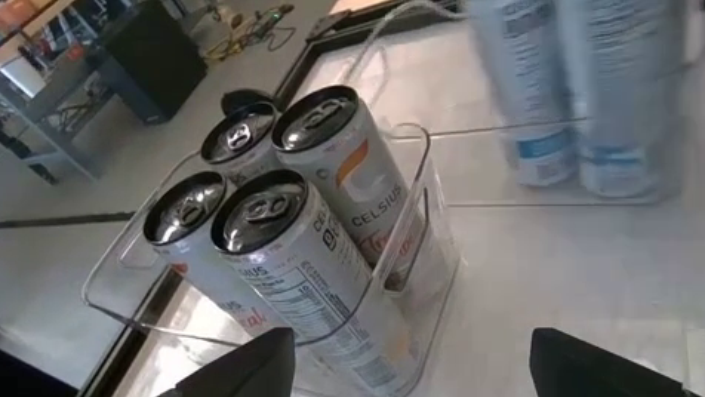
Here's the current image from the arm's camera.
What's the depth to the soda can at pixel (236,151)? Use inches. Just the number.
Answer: 11.1
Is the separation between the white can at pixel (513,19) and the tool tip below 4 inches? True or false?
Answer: false
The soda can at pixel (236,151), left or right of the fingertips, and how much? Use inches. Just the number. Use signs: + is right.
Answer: -3.7
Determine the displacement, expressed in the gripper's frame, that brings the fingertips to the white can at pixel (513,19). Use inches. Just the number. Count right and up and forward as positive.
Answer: [2.6, 3.7, 8.0]
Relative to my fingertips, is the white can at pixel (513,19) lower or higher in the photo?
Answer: higher
